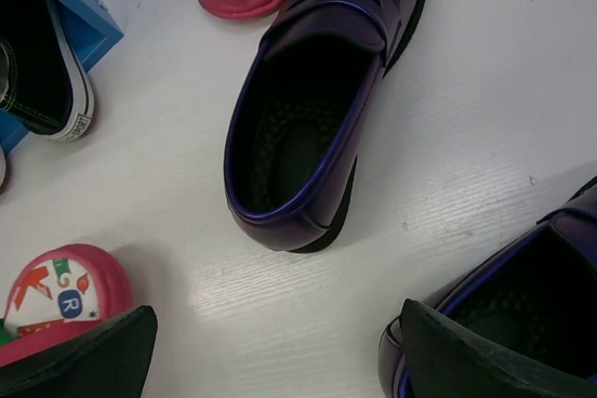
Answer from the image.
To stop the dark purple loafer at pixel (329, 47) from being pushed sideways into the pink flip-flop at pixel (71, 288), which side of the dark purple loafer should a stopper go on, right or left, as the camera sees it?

left

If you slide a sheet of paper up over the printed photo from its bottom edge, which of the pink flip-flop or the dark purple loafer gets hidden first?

the pink flip-flop

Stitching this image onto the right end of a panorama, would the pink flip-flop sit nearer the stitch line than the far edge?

yes

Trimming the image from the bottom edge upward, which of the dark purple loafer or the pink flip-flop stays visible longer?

the dark purple loafer

